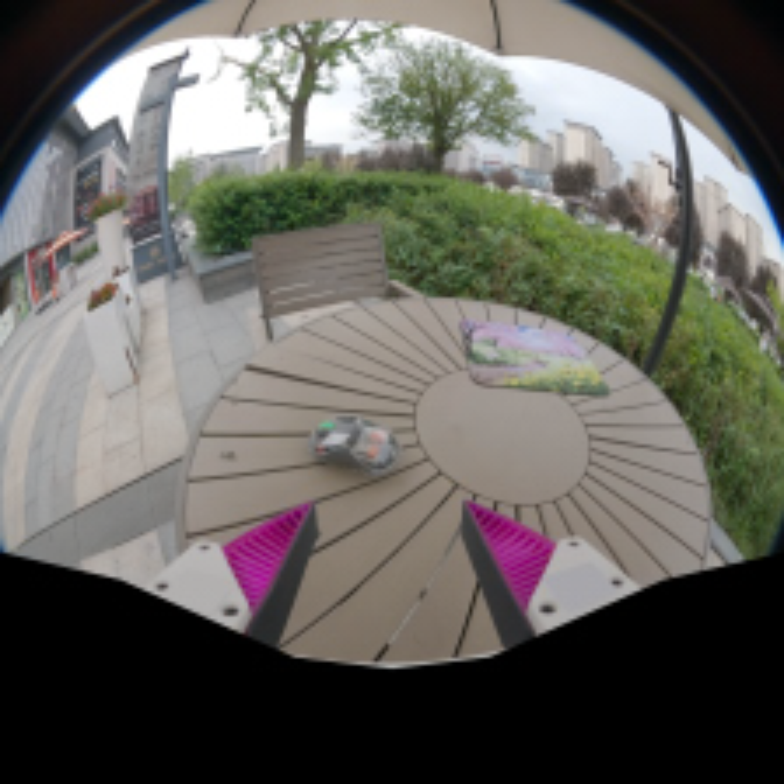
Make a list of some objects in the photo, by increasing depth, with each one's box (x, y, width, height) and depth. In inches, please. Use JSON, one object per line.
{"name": "toy car", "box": [312, 416, 87, 56], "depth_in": 12.6}
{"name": "colorful floral placemat", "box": [462, 318, 147, 78], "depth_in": 20.2}
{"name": "brown slatted chair", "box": [252, 224, 164, 116], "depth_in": 39.5}
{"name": "green tree", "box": [553, 161, 45, 39], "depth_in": 143.9}

